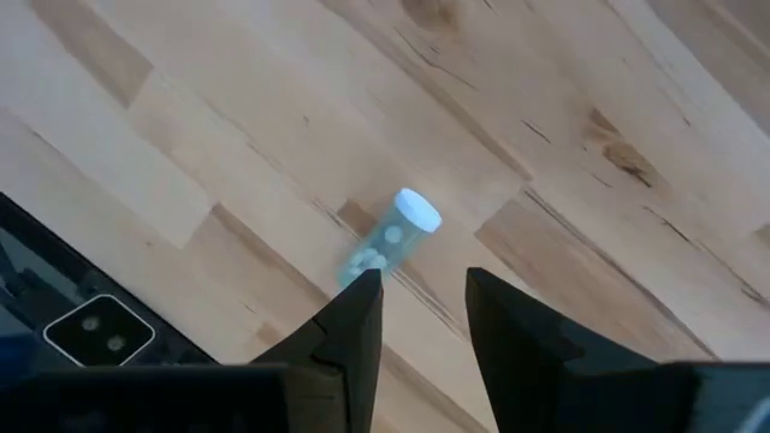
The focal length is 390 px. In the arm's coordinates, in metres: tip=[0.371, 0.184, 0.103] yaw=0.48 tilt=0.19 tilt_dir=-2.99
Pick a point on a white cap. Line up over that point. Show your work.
White cap: pixel (418, 211)
Spot straight below the gripper: (447, 193)
Error right in the image ≈ -0.015 m
Error up in the image ≈ -0.009 m
Image right, in the arm's axes = (cos(yaw), sin(yaw)) = (cos(0.48), sin(0.48)) = (0.887, 0.462)
Image up, in the arm's axes = (-sin(yaw), cos(yaw)) = (-0.462, 0.887)
Move = error right × image right + error up × image up = -0.015 × (0.887, 0.462) + (-0.009) × (-0.462, 0.887) = (-0.009, -0.015) m
Target = tip + move = (0.371, 0.184) + (-0.009, -0.015) = (0.362, 0.169) m
Length of the move = √((-0.009)² + (-0.015)²) = 0.017 m
Lined up already (within 0.02 m)? 0.017 < 0.02, so yes
